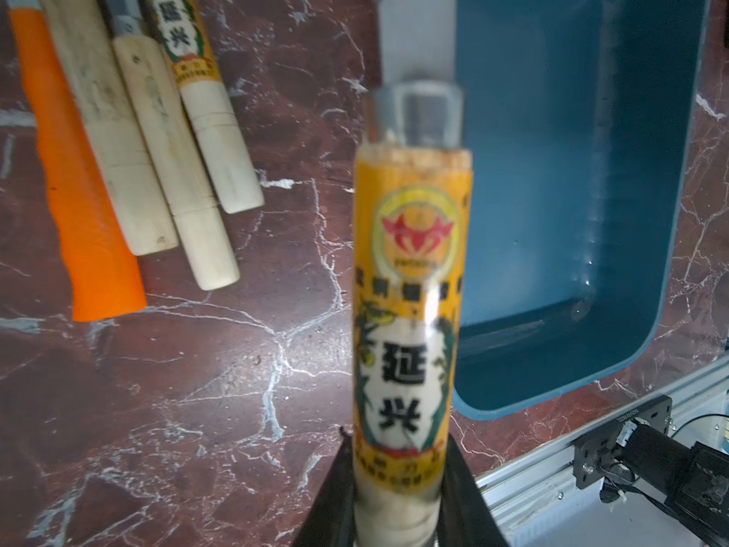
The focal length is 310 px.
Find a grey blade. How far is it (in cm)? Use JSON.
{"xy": [417, 23], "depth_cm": 4.4}
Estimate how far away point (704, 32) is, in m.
0.241
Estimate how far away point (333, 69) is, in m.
0.210
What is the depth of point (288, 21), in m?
0.194
